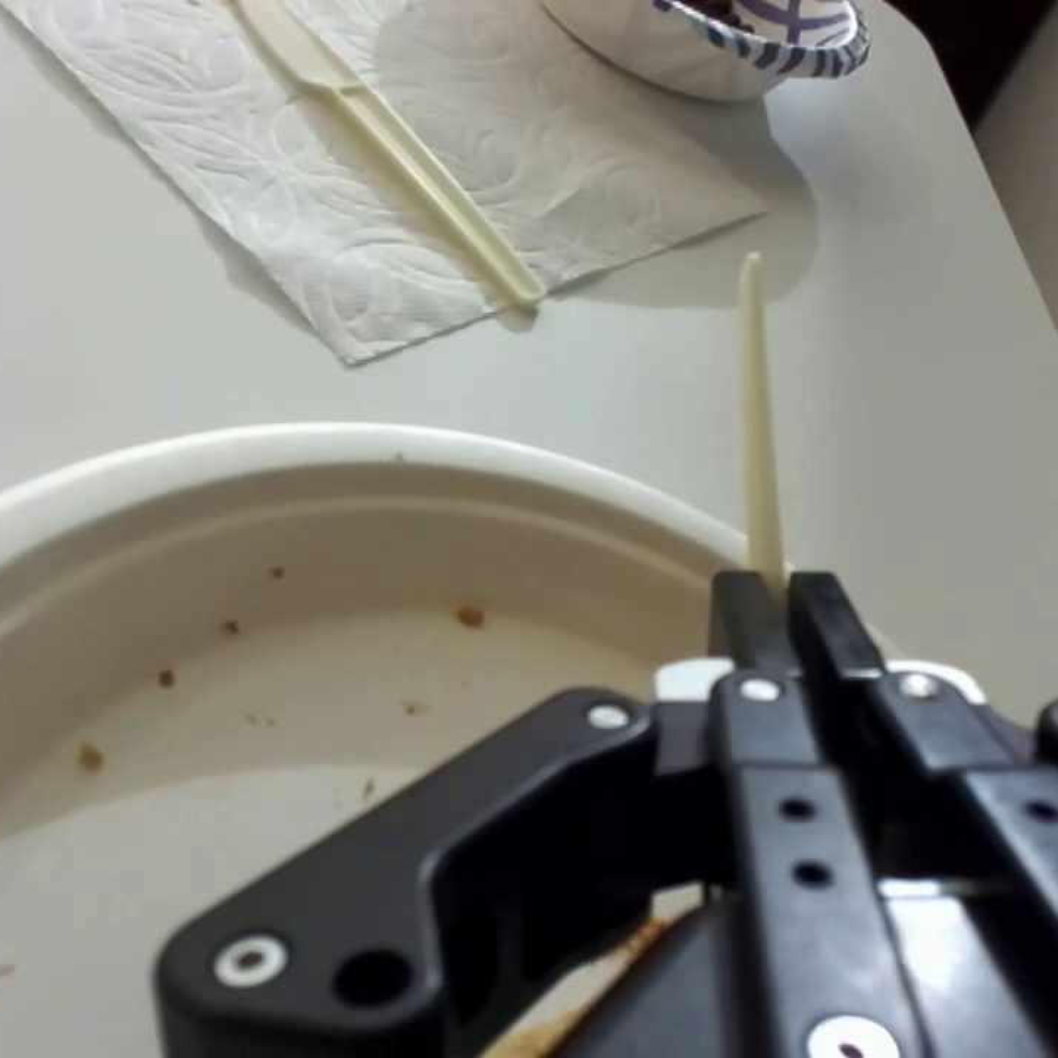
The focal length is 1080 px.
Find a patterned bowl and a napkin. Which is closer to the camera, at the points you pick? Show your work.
Patterned bowl: pixel (714, 60), depth ≈ 34.9 cm
Napkin: pixel (597, 185), depth ≈ 31.5 cm
Comparison: 31.5 < 34.9
Closer to the camera: napkin
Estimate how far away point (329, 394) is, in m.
0.222
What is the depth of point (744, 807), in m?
0.097
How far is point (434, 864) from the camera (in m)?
0.095
